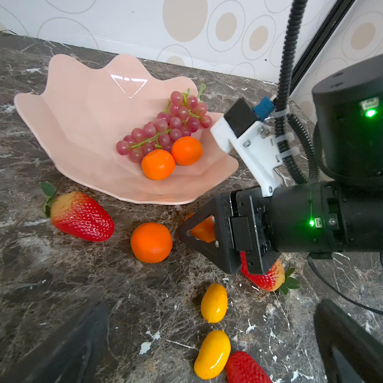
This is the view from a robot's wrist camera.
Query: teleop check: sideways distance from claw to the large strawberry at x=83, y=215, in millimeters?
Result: 119 mm left
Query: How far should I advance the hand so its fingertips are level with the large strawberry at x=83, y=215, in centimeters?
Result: approximately 11.5 cm
